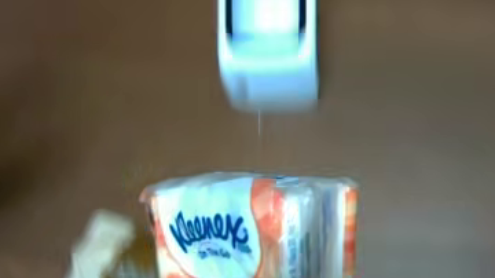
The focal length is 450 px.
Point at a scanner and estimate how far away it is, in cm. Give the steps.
Pixel: (266, 28)
Edges: (218, 28), (318, 27)
Apparent size = √((318 - 218)² + (28 - 27)²) = 100 px
Real size ≈ 8.9 cm
Depth = focal length × real size / apparent size = 450 × 8.9 / 100 = 40.0 cm
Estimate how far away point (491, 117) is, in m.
0.407
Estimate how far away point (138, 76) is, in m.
0.477
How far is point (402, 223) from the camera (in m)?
0.392
